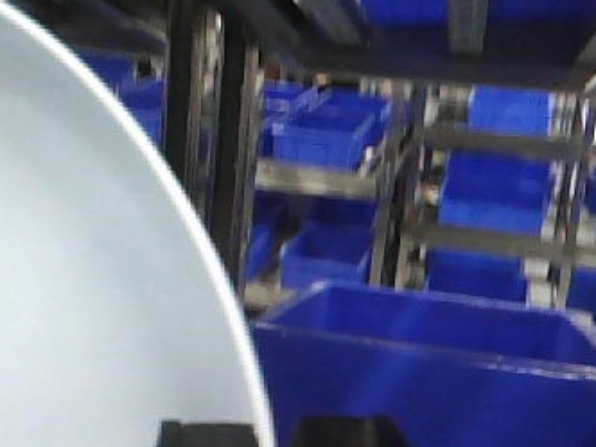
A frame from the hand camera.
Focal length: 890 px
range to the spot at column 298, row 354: 0.814 m
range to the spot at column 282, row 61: 1.088 m
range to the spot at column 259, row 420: 0.118 m
